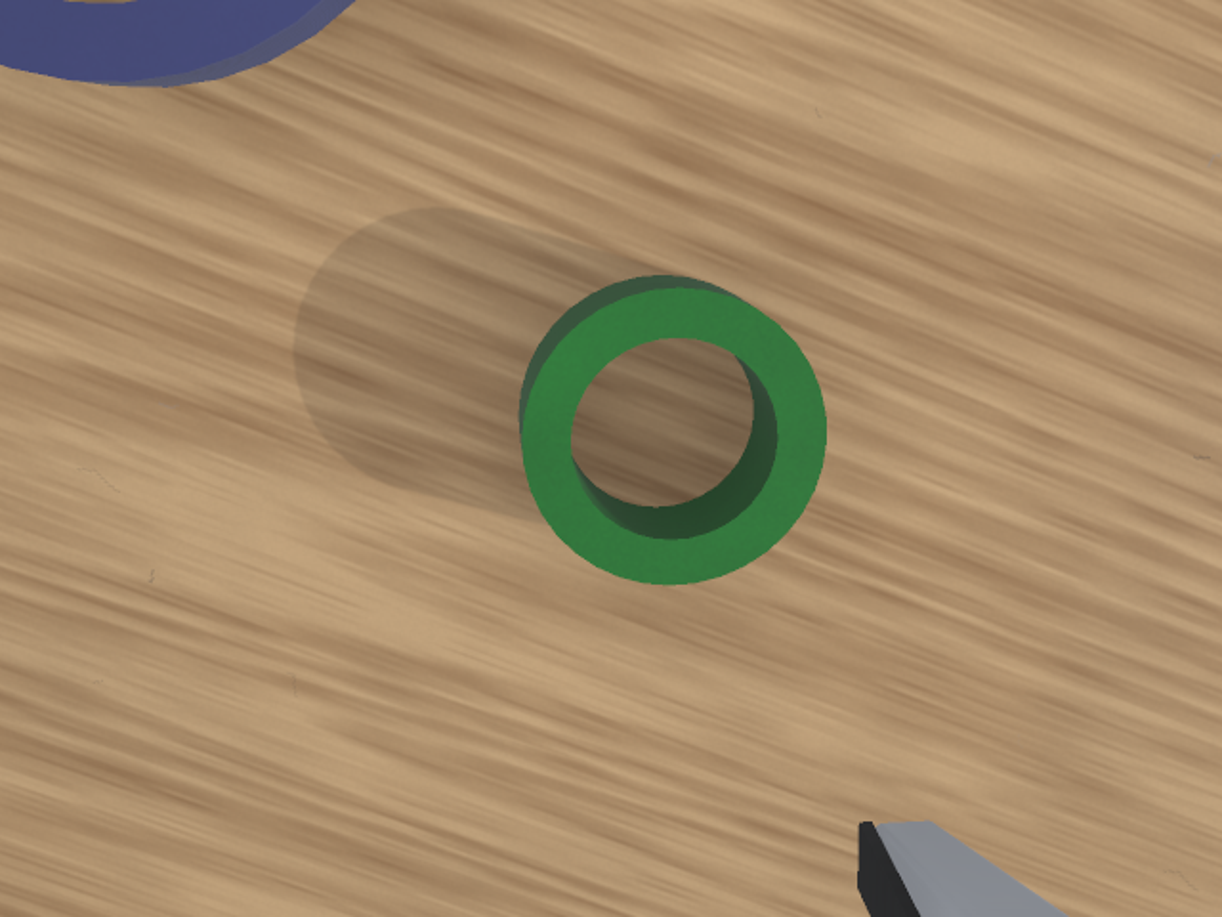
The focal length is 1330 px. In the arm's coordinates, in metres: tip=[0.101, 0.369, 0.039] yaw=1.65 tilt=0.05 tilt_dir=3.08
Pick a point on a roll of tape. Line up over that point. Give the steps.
Roll of tape: at (722, 511)
Where the gripper would land: (398, 445)
Offset right in the image ≈ 0.052 m
Offset up in the image ≈ -0.011 m
Image right, in the arm's axes = (cos(yaw), sin(yaw)) = (cos(1.65), sin(1.65)) = (-0.079, 0.997)
Image up, in the arm's axes = (-sin(yaw), cos(yaw)) = (-0.997, -0.079)
Move = offset right · image right + offset up · image up = 0.052 · (-0.079, 0.997) + (-0.011) · (-0.997, -0.079) = (0.007, 0.053) m
Goal = tip + move = (0.101, 0.369) + (0.007, 0.053) = (0.108, 0.422) m
Distance to move = √(0.007² + 0.053²) = 0.053 m
Lined up before moving (within 0.02 m)? 0.053 ≥ 0.02, so no
